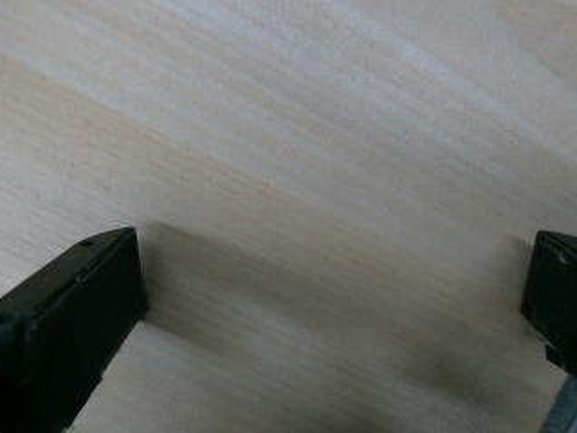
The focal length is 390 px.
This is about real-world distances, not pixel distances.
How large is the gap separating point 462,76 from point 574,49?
1.12 inches

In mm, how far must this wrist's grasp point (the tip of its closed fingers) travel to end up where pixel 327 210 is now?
18

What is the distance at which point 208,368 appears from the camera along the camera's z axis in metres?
0.100

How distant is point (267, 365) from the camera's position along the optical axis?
0.099m

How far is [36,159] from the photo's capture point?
0.096 meters

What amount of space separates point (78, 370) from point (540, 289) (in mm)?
89

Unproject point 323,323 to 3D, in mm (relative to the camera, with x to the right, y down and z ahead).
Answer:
(9, 27, 98)

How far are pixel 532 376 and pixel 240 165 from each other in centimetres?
9.2

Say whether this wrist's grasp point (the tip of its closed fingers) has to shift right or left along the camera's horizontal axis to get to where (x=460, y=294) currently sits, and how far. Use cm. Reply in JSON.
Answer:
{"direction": "right", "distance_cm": 3.2}

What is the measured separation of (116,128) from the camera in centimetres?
9.6

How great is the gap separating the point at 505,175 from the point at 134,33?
97mm

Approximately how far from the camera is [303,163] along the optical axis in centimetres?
9.6

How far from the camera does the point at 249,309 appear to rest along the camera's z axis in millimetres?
98

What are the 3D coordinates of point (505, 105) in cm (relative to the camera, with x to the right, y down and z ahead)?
(5.3, -2.7, 9.5)

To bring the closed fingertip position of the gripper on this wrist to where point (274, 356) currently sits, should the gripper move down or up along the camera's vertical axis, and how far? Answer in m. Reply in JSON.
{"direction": "down", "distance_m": 0.029}

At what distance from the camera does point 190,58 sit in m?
0.094

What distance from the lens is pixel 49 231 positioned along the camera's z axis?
0.097 metres

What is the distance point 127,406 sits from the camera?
9.5 centimetres

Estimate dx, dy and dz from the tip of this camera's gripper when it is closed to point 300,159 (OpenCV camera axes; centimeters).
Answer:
(-0.8, -2.0, -1.6)

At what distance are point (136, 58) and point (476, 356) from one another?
0.113 metres

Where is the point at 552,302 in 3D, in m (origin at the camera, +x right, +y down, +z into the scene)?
(0.053, 0.017, 0.077)

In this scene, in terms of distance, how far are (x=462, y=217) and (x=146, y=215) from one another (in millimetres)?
78
